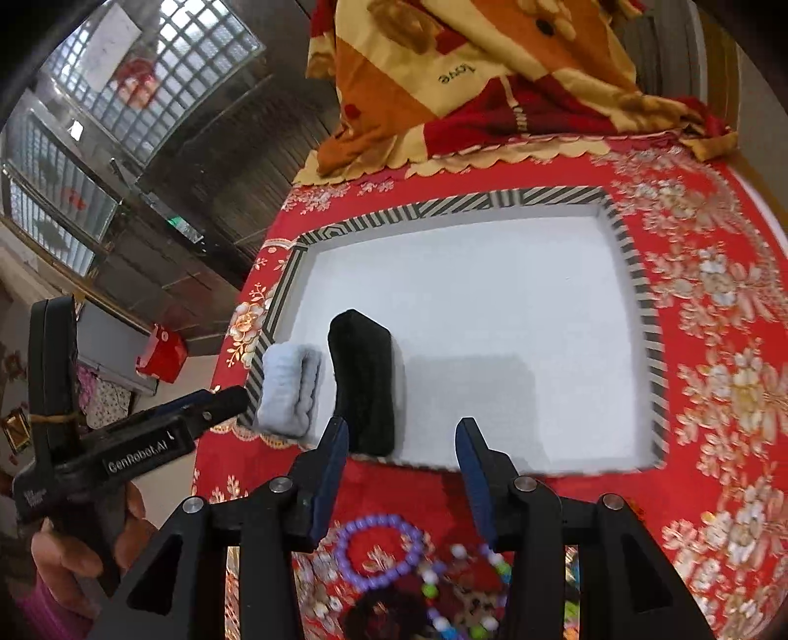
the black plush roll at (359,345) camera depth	0.21 metres.
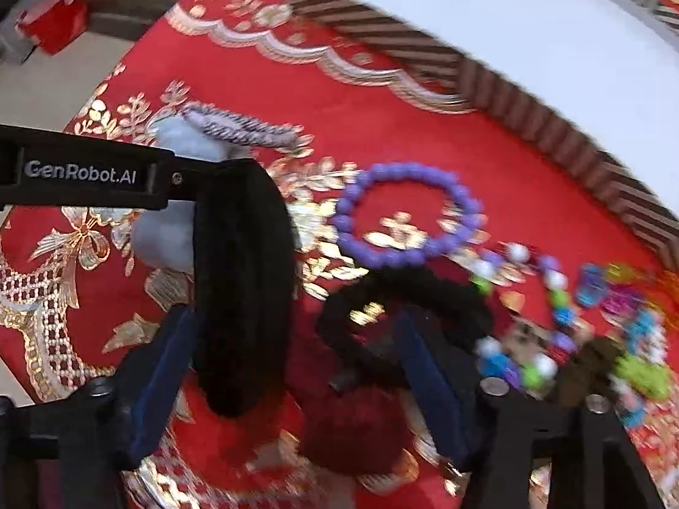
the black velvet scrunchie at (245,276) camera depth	0.14 metres.
